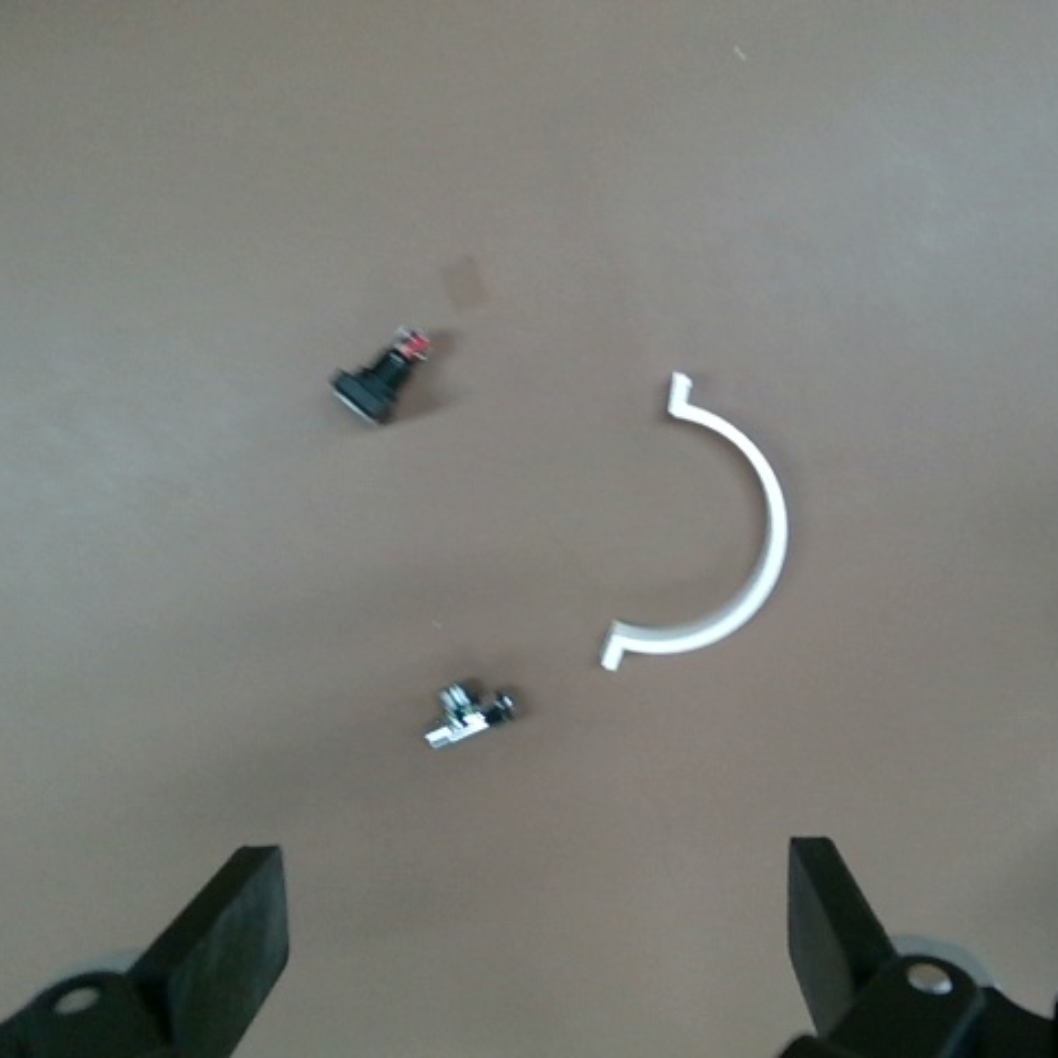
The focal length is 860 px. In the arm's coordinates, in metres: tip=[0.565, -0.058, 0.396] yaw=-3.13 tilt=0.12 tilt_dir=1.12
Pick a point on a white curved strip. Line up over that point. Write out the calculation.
White curved strip: pixel (624, 638)
Going straight down, the gripper lands at: (612, 514)
Offset right in the image ≈ 0.008 m
Offset up in the image ≈ -0.078 m
Image right, in the arm's axes = (cos(yaw), sin(yaw)) = (cos(-3.13), sin(-3.13)) = (-1.000, -0.012)
Image up, in the arm's axes = (-sin(yaw), cos(yaw)) = (0.012, -1.000)
Move = offset right × image right + offset up × image up = 0.008 × (-1.000, -0.012) + (-0.078) × (0.012, -1.000) = (-0.009, 0.078) m
Target = tip + move = (0.565, -0.058) + (-0.009, 0.078) = (0.556, 0.020) m
Length of the move = √((-0.009)² + 0.078²) = 0.079 m
Lined up before the move (within 0.02 m)? 0.079 ≥ 0.02, so no
